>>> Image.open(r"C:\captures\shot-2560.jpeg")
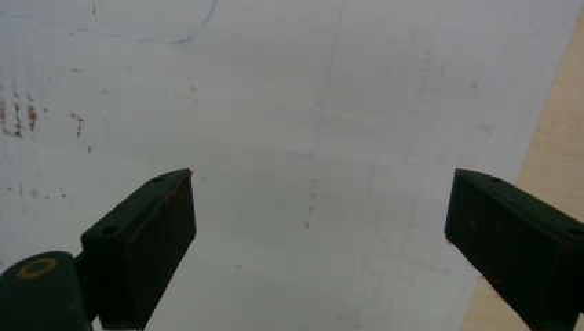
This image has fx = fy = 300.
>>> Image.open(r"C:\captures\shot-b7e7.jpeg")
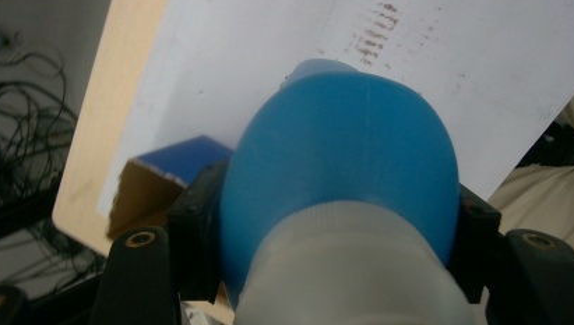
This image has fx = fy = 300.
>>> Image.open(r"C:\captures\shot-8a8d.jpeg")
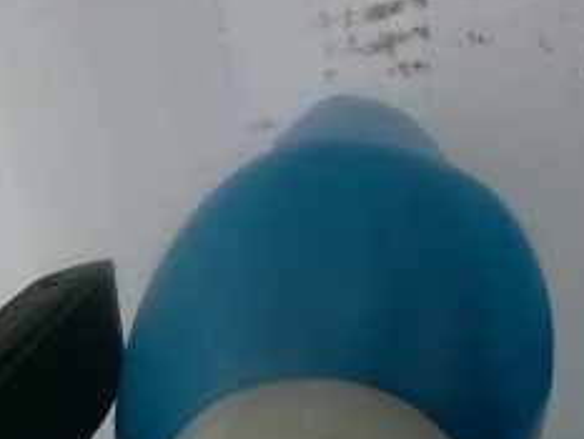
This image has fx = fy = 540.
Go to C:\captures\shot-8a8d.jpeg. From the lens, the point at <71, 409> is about 7.7 centimetres away.
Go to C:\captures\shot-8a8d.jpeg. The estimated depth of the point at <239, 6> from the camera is 21.0 centimetres.
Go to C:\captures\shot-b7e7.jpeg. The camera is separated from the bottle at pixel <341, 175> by 7.0 centimetres.
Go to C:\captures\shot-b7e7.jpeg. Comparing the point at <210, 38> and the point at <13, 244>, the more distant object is the point at <13, 244>.
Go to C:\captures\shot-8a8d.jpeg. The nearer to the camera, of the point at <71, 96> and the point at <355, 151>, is the point at <355, 151>.
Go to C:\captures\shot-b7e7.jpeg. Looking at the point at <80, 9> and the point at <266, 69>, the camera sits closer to the point at <266, 69>.
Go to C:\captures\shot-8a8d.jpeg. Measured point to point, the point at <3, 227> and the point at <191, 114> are 9.6 centimetres apart.
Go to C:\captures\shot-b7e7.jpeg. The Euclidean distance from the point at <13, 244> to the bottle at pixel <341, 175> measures 214.8 centimetres.
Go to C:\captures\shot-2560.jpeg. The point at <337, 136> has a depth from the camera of 19.3 centimetres.
